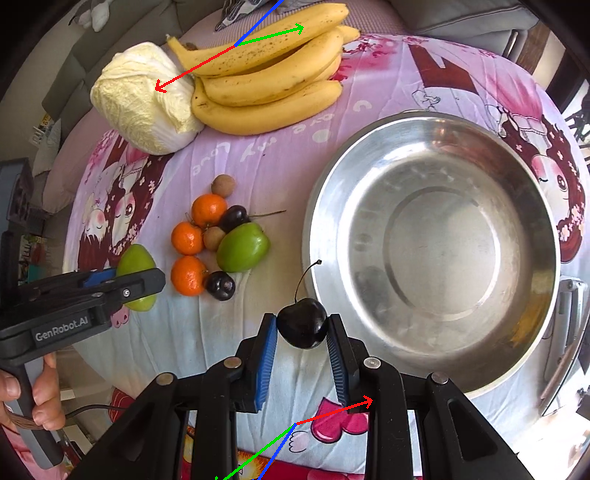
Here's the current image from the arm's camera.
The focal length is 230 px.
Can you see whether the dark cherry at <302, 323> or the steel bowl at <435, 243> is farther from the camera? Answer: the steel bowl
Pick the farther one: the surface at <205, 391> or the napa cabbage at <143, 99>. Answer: the napa cabbage at <143, 99>
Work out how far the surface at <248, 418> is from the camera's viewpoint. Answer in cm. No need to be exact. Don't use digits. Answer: eighteen centimetres
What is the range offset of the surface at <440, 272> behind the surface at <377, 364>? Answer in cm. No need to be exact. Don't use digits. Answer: eight centimetres
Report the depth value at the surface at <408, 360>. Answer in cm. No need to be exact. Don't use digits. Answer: fifteen centimetres
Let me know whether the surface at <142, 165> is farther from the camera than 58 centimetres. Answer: no
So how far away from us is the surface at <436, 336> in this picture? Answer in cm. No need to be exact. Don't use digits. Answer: fifteen centimetres
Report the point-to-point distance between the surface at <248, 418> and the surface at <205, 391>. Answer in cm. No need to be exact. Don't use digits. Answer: seventeen centimetres
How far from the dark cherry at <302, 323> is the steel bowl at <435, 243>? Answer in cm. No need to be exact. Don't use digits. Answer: thirteen centimetres
